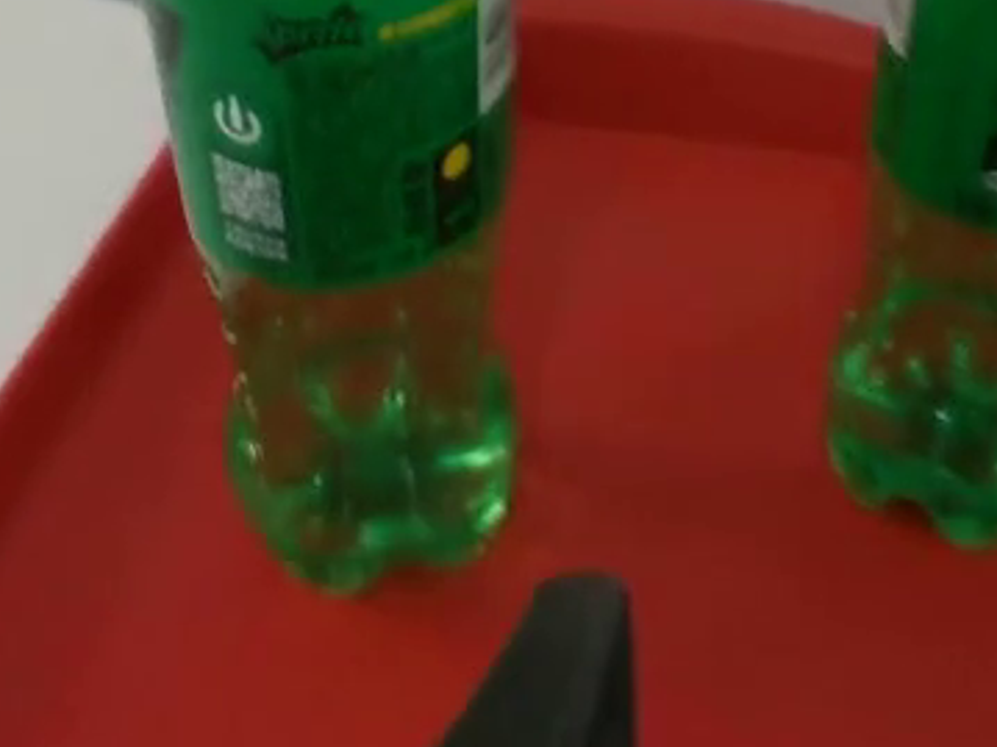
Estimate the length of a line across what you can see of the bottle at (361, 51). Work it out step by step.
True size ~ 5.6 cm
Endpoints: (156, 51), (512, 51)
Apparent size = 512 - 156 = 356 px
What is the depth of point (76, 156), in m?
0.46
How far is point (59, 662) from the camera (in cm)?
33.5
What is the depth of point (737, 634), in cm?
35.0
